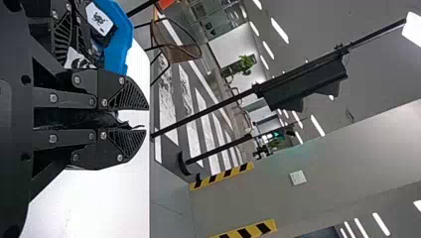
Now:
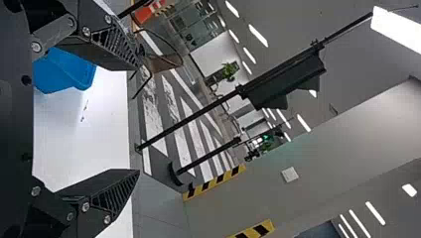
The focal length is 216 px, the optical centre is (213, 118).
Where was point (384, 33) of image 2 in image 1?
[417, 41]
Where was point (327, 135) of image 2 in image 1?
[340, 142]
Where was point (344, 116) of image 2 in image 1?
[360, 124]
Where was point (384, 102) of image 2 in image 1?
[406, 115]
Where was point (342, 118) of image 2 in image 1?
[358, 126]
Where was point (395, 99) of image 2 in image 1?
out of view
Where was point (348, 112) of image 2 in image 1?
[365, 121]
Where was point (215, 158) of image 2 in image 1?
[225, 152]
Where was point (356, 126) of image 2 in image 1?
[373, 136]
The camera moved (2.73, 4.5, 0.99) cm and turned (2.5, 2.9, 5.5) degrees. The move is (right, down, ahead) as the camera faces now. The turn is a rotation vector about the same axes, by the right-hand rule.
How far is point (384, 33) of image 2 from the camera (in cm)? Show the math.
Match in image 1: (417, 41)
Lens distortion: small
With the camera's turn undone = (417, 41) rotated by (-2.5, -2.9, -5.5) degrees = (387, 37)
Parallax in y = 37 - 33 = 4 px, too small to triangulate
Estimated depth ≈ 207.1 cm
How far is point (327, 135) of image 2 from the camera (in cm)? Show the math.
Match in image 1: (340, 142)
Lens distortion: small
With the camera's turn undone = (340, 142) rotated by (-2.5, -2.9, -5.5) degrees = (328, 139)
Parallax in y = 139 - 135 = 4 px, too small to triangulate
Estimated depth ≈ 217.2 cm
